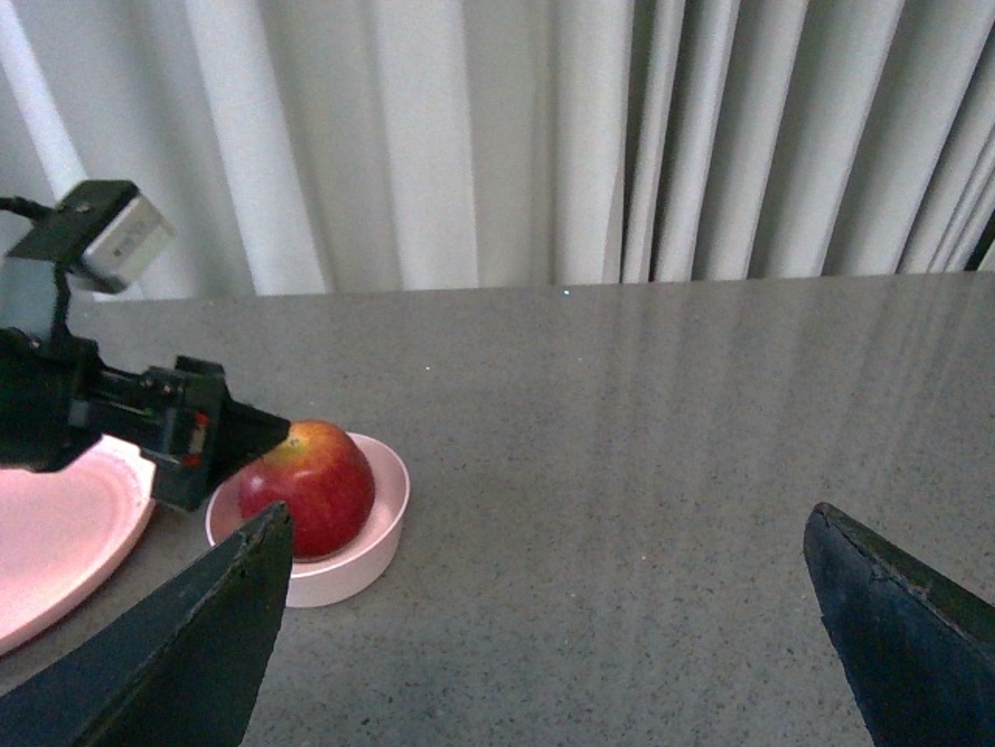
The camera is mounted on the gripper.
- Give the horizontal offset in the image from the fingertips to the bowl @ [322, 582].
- Left by 109mm.
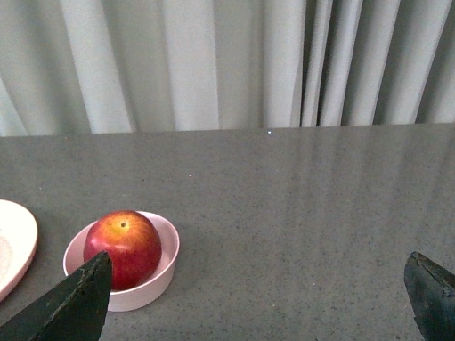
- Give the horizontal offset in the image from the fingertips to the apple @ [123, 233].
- Left by 115mm.
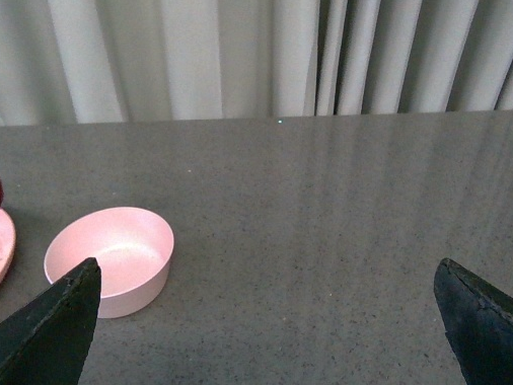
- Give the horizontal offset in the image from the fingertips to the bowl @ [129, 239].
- Left by 126mm.
